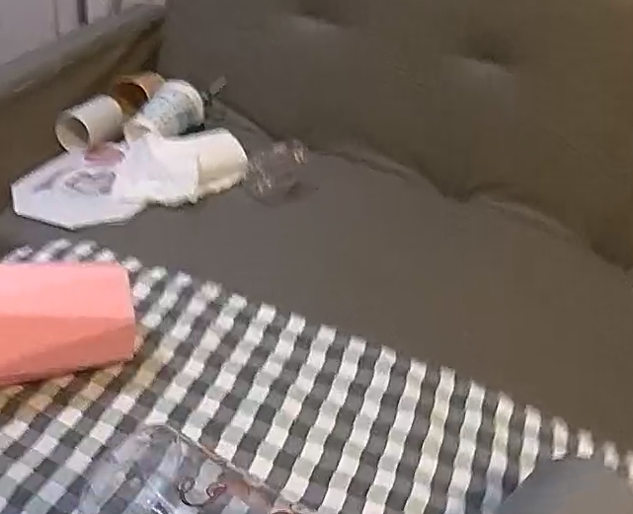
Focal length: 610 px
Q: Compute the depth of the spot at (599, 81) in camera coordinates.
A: Approx. 0.882 metres
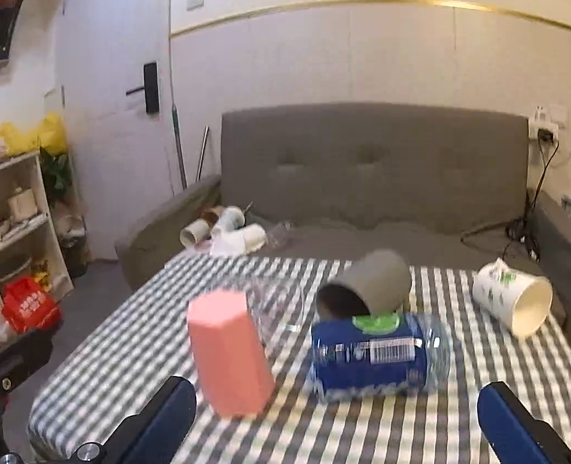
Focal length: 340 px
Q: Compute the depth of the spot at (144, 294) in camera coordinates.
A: Approx. 0.471 metres
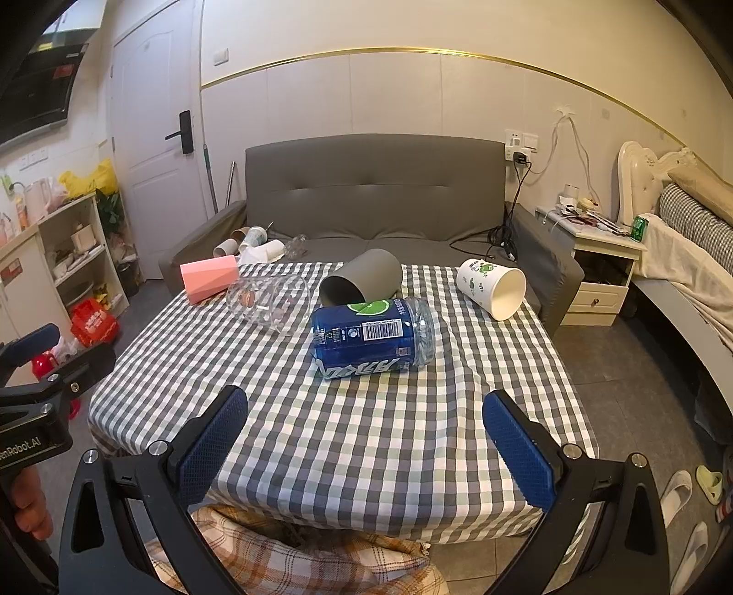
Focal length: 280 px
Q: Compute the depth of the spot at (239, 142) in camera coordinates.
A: Approx. 1.123 metres
